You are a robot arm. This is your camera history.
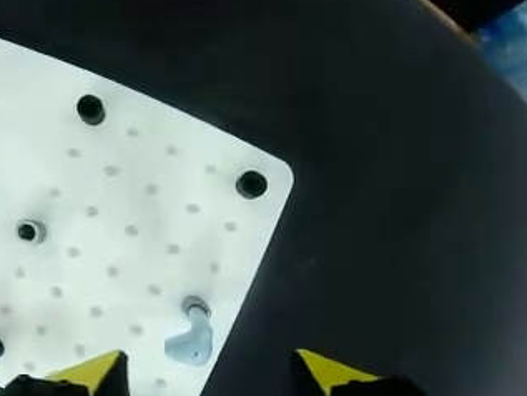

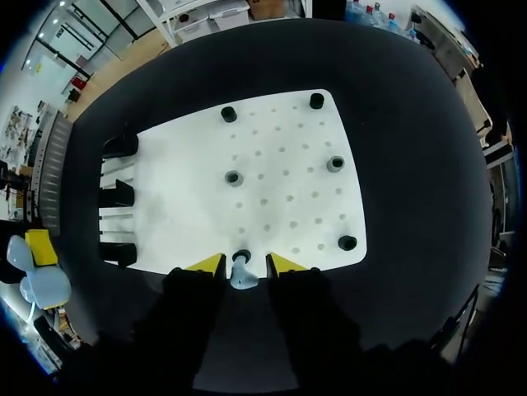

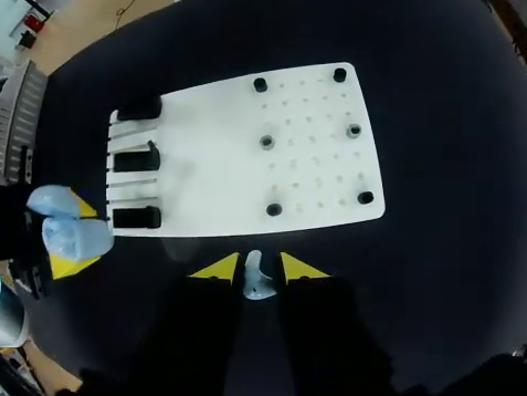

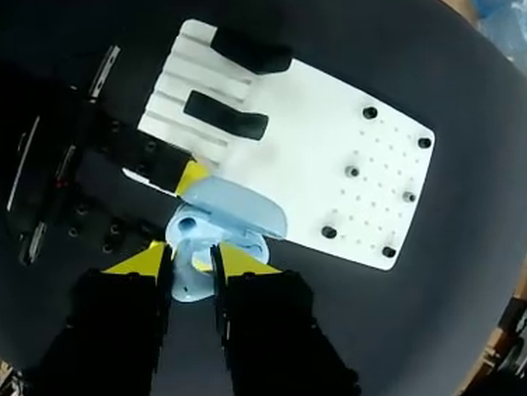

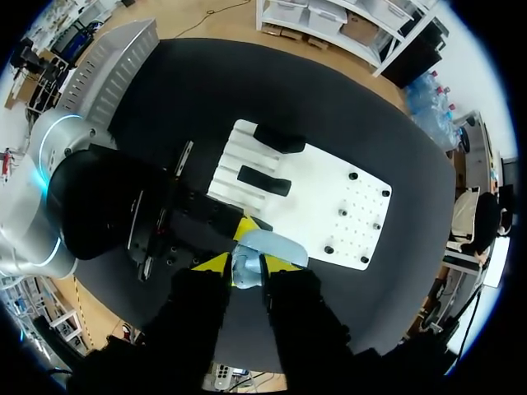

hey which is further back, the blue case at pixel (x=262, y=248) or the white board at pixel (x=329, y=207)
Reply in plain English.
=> The white board, I'd say.
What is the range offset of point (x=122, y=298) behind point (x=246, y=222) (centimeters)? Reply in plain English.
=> Close to 11.8 cm.
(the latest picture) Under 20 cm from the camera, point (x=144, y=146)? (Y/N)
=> N
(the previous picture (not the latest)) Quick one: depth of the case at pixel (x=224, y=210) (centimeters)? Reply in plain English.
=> That's 12.4 cm.
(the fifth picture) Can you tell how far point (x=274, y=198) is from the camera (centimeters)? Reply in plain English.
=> Somewhere near 24.2 cm.
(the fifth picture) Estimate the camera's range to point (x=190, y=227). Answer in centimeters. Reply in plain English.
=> Approximately 24.5 cm.
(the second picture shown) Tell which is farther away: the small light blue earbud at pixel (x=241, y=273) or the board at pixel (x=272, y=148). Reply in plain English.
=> The board is further away.
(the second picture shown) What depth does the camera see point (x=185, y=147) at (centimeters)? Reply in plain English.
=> Depth: 15.3 cm.
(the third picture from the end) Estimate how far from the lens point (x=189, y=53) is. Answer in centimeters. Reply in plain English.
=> 23.5 cm, roughly.
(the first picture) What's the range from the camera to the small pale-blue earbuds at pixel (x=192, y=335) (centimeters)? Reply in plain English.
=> Approximately 11.8 cm.
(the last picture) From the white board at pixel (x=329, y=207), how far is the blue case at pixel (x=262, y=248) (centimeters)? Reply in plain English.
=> Best guess: 17.6 cm.
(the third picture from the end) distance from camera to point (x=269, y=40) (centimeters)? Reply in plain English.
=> 21.9 cm, roughly.
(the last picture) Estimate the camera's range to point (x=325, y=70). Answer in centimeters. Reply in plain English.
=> It's roughly 25.6 cm from the lens.
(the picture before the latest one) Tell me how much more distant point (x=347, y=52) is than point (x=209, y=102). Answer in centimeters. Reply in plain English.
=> Roughly 4.7 cm farther from the camera.
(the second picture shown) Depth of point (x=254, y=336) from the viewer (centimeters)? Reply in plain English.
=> Looks like 12.2 cm.
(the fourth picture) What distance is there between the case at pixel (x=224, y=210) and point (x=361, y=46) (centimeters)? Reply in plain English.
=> Roughly 24.9 cm in a straight line.
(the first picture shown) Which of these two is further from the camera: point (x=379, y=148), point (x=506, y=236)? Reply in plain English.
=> The more distant is point (x=506, y=236).
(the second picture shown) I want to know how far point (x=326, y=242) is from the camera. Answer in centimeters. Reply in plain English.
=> Looks like 12.1 cm.
